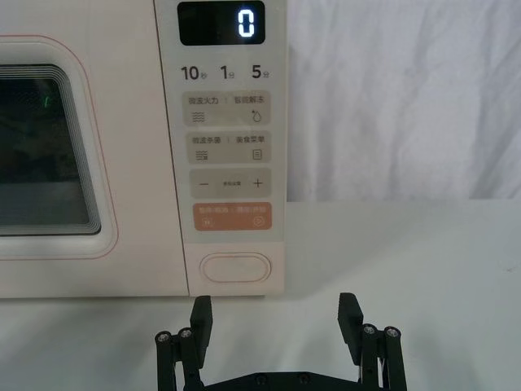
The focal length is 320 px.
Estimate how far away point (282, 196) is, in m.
0.239
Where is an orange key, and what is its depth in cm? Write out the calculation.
Pixel: (232, 218)
Endpoints: (194, 217), (271, 215)
Apparent size = √((271 - 194)² + (217 - 215)²) = 77 px
Physical size ≈ 5.9 cm
Distance = focal length · physical size / apparent size = 320 · 5.9 / 77 = 24.5 cm
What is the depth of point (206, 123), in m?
0.218
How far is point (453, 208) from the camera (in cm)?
46.0
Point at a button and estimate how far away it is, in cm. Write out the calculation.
Pixel: (234, 267)
Endpoints: (200, 268), (270, 268)
Apparent size = 270 - 200 = 70 px
Physical size ≈ 5.7 cm
Distance = focal length · physical size / apparent size = 320 · 5.7 / 70 = 26.1 cm
